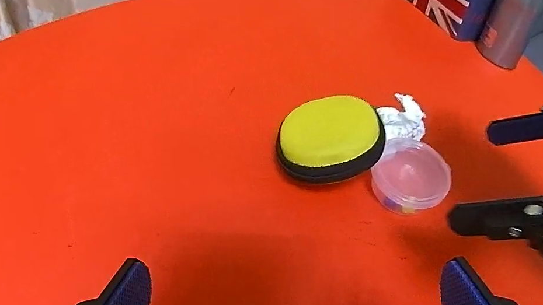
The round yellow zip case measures 7.3 cm across.
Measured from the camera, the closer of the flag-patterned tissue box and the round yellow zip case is the round yellow zip case.
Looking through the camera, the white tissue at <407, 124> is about 26.6 cm away.
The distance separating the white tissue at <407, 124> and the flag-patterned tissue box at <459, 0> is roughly 26.6 cm.
